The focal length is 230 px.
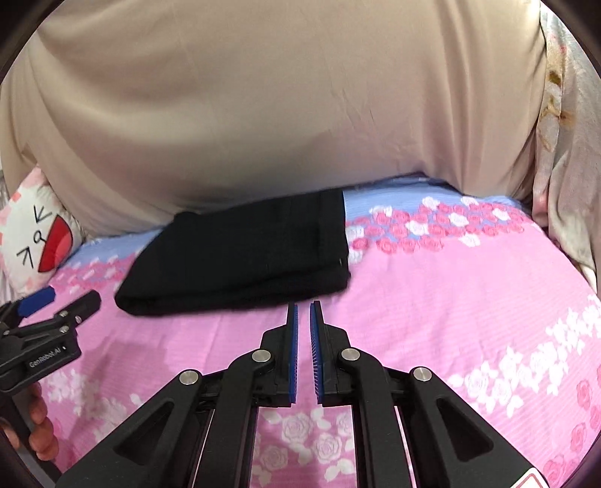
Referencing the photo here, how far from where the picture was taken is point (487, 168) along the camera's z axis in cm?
30.8

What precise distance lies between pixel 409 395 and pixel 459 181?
427 mm

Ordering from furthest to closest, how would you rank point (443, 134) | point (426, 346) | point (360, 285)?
point (443, 134), point (360, 285), point (426, 346)

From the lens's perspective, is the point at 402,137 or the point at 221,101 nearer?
the point at 221,101

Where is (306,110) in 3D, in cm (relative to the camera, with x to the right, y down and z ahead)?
(0.6, -18.9, 26.6)

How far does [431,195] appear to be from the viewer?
37.1cm

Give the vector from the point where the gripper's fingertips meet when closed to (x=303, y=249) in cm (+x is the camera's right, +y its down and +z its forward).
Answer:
(0.0, -3.9, 7.0)

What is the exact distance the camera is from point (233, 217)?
0.290m

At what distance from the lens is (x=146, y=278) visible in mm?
224

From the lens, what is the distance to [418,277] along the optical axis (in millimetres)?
233

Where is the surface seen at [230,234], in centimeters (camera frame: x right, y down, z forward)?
(-8.2, -2.1, 25.6)

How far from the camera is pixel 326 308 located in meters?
0.220

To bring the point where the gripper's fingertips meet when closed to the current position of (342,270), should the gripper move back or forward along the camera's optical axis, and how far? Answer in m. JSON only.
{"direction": "forward", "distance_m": 0.065}

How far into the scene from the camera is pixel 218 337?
0.198 meters

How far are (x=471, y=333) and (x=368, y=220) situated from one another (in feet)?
0.726

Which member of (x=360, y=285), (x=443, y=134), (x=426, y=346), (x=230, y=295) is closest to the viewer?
(x=426, y=346)

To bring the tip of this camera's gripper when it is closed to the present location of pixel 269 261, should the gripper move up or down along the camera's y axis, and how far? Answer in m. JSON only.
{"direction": "up", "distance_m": 0.029}

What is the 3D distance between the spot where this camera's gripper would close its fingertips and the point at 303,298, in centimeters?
8.9

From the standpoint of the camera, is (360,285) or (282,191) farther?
(282,191)

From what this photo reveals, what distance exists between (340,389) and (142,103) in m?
0.397

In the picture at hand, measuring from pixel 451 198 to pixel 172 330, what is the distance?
0.474 m

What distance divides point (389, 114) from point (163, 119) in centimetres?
32.7

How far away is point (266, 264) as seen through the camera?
19.6 centimetres

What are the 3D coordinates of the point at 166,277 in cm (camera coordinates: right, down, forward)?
(-14.4, 2.6, 21.7)

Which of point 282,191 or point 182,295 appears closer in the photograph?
point 182,295

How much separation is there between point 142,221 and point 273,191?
0.314m

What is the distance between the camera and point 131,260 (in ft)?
1.200
